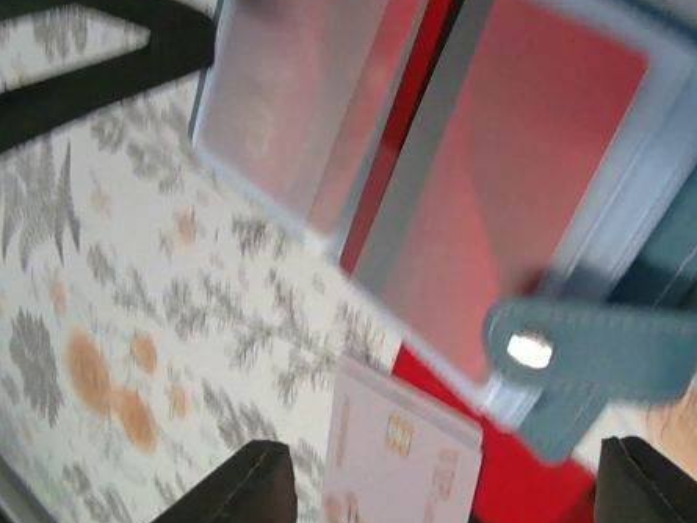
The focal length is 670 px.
Give an estimate of the distance between the point at <196, 454> and the point at <595, 79>.
[A] 0.227 m
[B] 0.448 m
A
Give an estimate of the distance between the point at <295, 111> and the point at <190, 69>.
[A] 0.054 m
[B] 0.029 m
B
Give an estimate of the distance between the point at <337, 49> and the point at <27, 94>.
[A] 0.037 m
[B] 0.019 m
[C] 0.009 m
[D] 0.072 m
D
